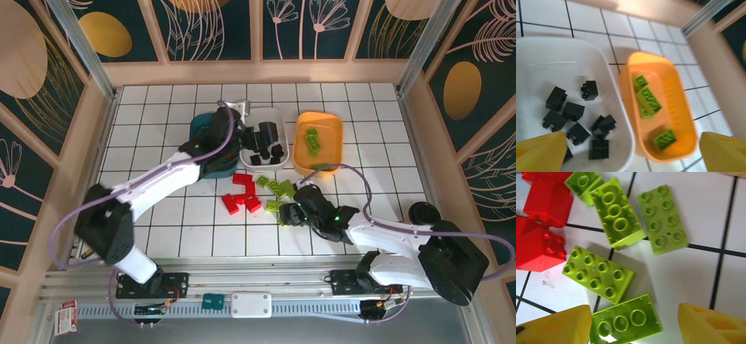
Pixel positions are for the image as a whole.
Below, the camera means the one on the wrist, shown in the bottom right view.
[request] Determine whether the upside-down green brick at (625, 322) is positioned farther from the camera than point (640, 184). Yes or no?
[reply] no
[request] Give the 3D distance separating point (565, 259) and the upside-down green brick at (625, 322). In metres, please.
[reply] It comes to 0.096 metres.
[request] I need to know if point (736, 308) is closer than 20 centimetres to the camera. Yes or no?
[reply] yes
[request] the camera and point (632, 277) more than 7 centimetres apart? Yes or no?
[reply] yes
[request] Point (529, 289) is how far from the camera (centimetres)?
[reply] The depth is 16.7 centimetres.
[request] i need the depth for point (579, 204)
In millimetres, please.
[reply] Approximately 171 millimetres.
